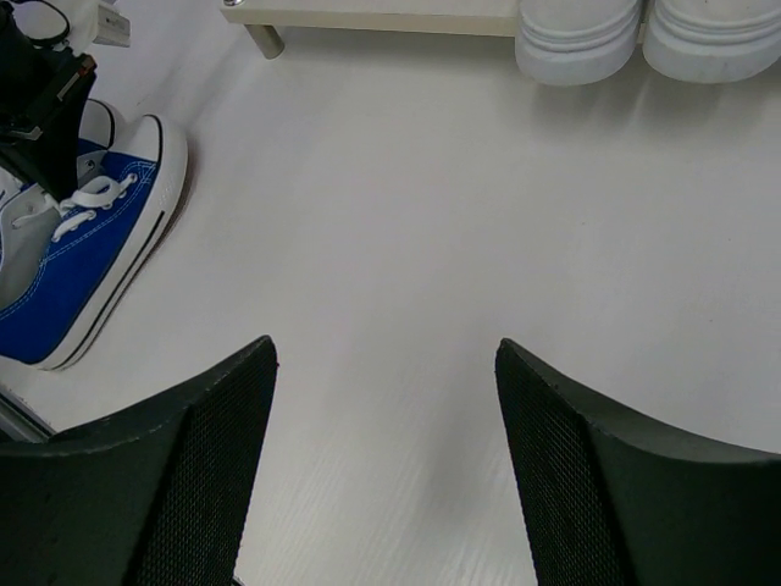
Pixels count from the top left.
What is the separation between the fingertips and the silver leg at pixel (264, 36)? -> roughly 0.442 m
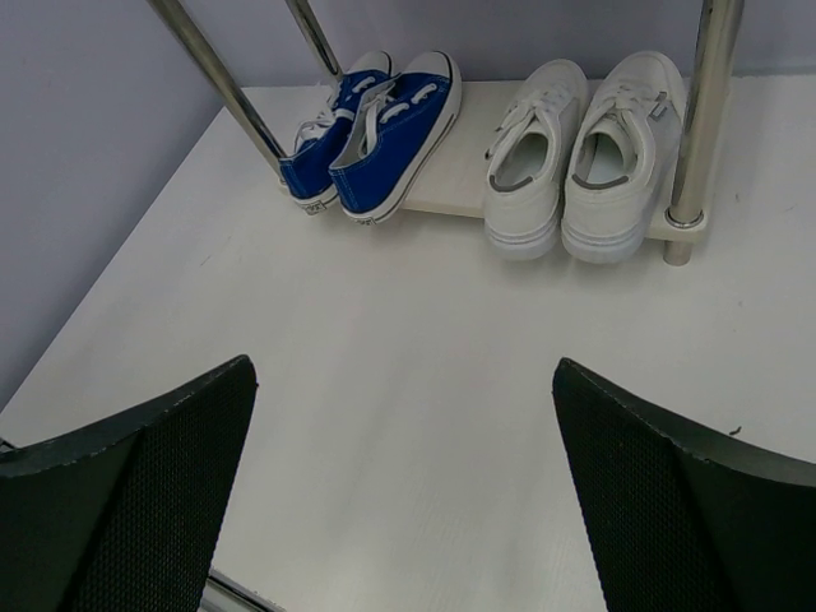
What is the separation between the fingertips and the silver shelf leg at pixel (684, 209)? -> roughly 0.369 m
